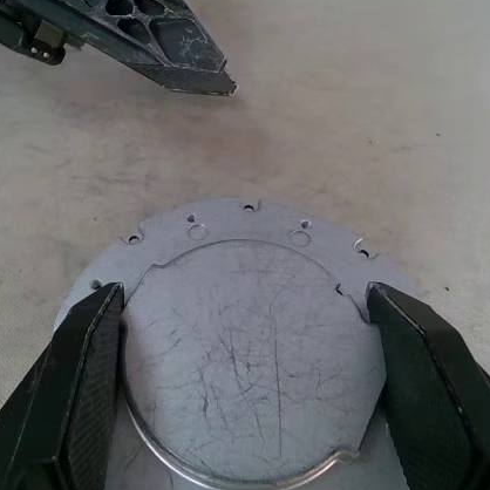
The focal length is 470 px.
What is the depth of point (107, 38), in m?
0.134
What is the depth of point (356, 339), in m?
0.096
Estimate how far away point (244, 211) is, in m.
0.119
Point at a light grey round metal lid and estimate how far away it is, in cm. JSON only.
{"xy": [254, 362], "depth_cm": 9.3}
